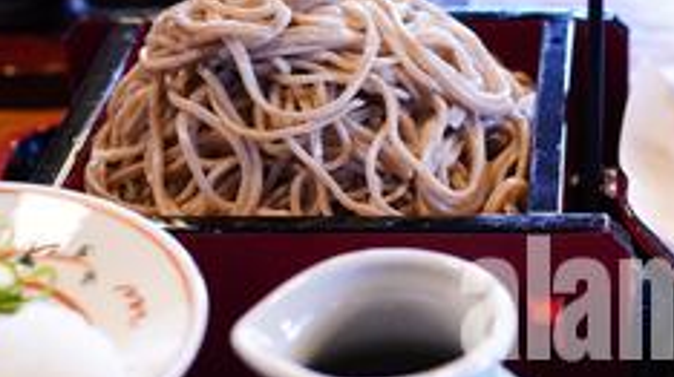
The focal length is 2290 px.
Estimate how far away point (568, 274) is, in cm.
64.1
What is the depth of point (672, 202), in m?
0.757
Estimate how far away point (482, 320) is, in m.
0.553
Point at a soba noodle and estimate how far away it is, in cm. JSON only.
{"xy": [312, 102], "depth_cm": 69.0}
